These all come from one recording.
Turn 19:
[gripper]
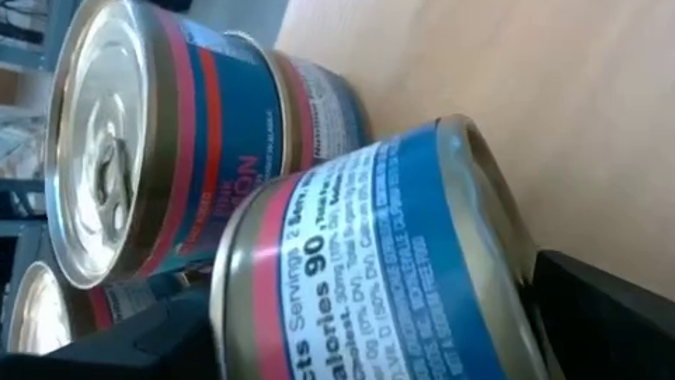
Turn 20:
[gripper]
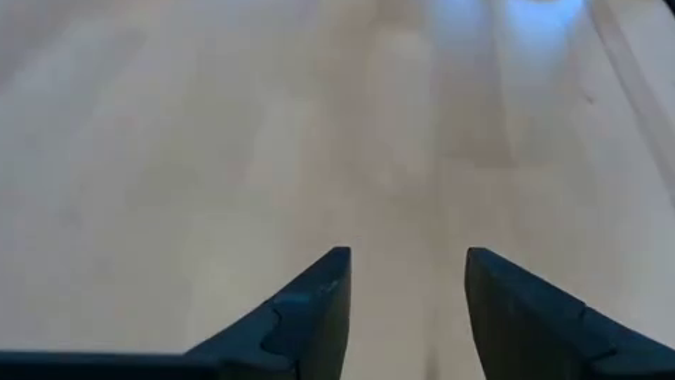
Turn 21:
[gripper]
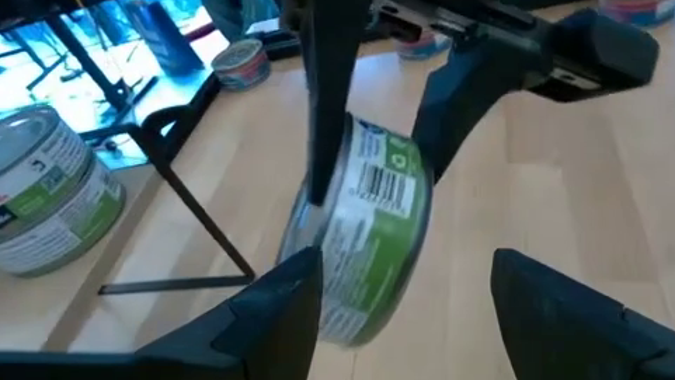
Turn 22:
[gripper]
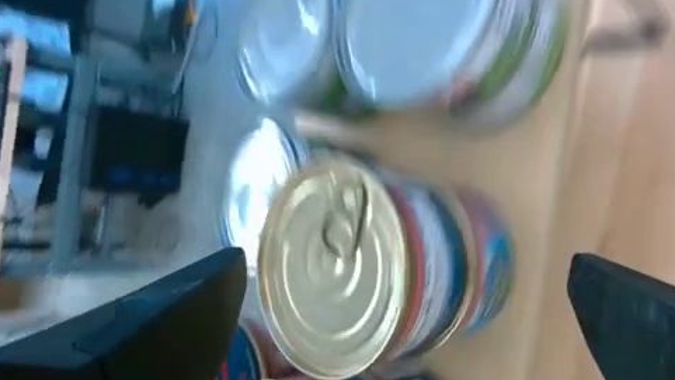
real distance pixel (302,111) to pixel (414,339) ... 142 mm
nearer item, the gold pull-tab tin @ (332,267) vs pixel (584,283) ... Pixel (584,283)
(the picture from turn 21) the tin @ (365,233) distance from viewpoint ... 149 mm
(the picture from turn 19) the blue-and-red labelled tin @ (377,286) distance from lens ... 64 mm
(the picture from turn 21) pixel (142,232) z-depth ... 534 mm
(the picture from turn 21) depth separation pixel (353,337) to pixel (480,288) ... 174 mm
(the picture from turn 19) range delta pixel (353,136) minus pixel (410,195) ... 91 mm
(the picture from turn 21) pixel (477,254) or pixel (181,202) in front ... Pixel (477,254)
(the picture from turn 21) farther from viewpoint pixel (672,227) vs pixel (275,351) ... Pixel (672,227)
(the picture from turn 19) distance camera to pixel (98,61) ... 139 mm
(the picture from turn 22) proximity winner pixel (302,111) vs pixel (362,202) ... Pixel (362,202)
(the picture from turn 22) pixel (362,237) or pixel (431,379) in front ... Pixel (362,237)
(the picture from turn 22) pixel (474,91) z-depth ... 177 mm
